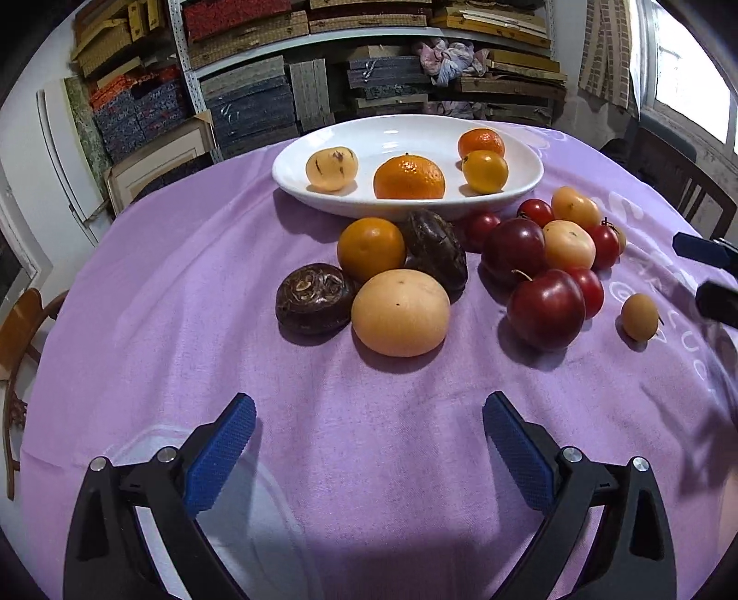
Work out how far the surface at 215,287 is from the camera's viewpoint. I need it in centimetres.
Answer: Somewhere near 17.6 cm.
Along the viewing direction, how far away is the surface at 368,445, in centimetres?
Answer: About 10.7 cm.
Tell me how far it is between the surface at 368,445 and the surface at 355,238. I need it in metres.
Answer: Estimated: 0.097 m.
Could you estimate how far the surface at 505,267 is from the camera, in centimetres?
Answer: About 13.0 cm.
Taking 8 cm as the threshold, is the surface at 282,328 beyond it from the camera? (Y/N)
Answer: Y.
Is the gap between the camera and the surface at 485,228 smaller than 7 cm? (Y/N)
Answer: N.
